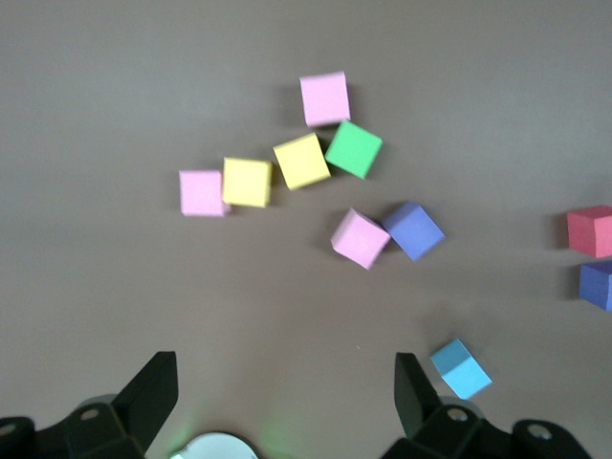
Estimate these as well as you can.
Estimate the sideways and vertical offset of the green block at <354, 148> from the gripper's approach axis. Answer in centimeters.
7.3 centimeters to the right, 14.9 centimeters up.
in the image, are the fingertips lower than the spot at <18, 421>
No.
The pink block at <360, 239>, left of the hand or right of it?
Right.
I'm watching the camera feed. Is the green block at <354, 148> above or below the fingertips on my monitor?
Above.
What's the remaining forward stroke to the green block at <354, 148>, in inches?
Roughly 14.5 inches.
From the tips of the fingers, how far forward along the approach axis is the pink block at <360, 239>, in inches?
Roughly 15.2 inches.
